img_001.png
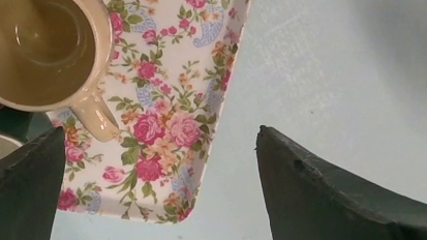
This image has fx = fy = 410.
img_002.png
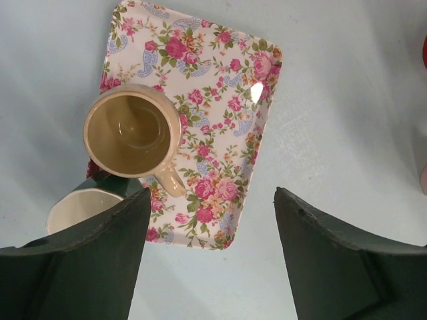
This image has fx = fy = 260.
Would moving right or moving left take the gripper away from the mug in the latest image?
right
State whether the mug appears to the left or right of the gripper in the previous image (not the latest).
left
